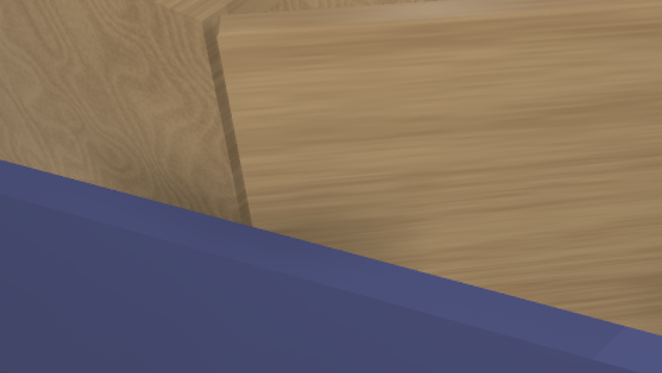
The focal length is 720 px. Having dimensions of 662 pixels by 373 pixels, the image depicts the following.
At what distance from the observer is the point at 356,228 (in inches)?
13.59

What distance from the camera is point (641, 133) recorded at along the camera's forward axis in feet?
1.035

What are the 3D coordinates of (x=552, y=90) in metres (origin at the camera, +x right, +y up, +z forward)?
(0.092, 0.040, 0.294)

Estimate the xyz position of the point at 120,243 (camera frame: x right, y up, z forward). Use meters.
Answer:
(-0.098, -0.027, 0.348)

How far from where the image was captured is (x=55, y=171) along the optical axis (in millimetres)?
457

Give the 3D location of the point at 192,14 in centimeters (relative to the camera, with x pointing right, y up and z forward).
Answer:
(-5.2, 6.4, 27.5)

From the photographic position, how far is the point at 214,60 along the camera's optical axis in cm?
28.6

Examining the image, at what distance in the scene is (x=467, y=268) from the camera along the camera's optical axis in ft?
1.228

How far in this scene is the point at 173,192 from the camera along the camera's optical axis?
37.4 centimetres

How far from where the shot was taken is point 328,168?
12.44 inches

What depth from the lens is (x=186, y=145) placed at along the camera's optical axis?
33.7 cm

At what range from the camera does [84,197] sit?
0.354 metres
